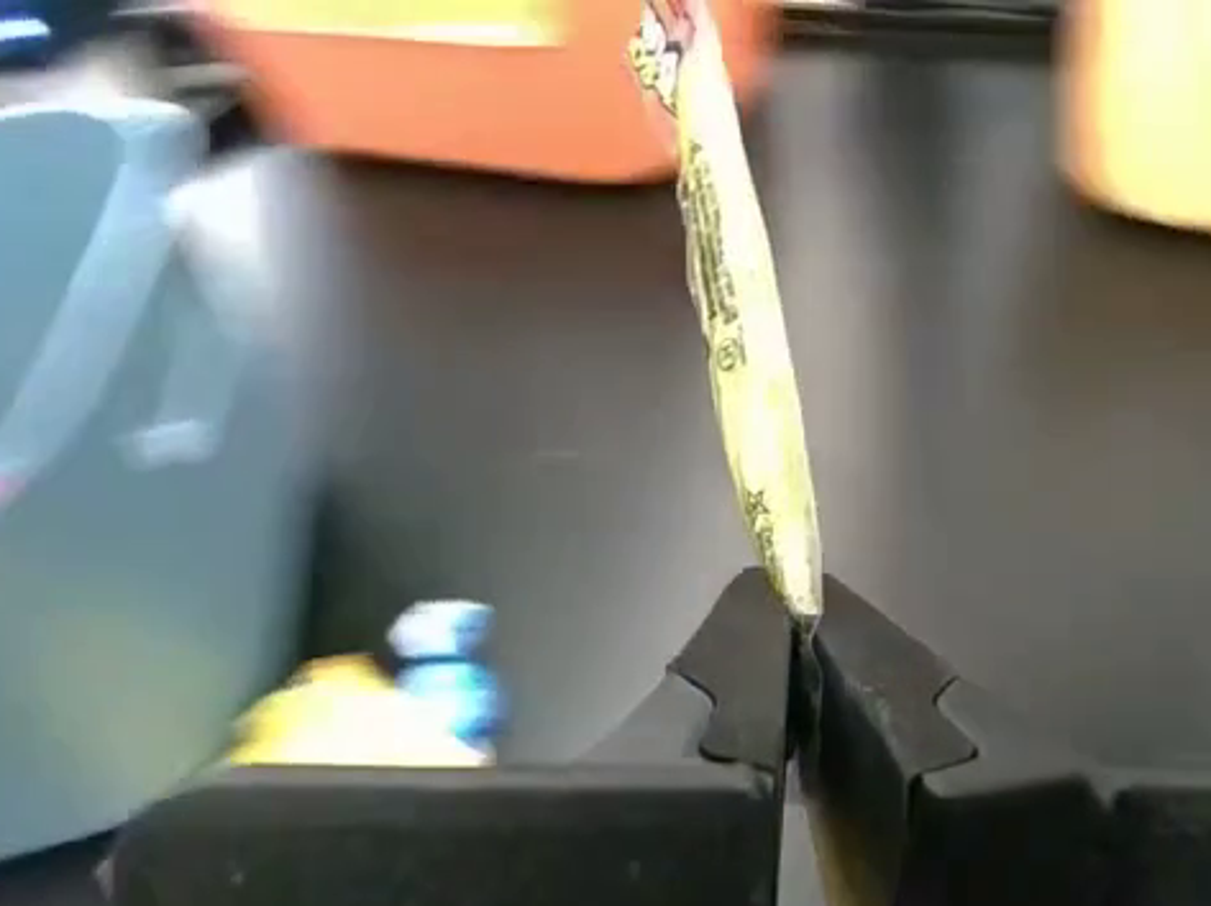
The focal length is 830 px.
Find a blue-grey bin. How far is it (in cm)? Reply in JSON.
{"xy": [96, 510], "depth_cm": 17.5}
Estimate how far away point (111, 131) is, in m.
0.233
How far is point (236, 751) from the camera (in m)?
0.226
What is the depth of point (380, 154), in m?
0.423
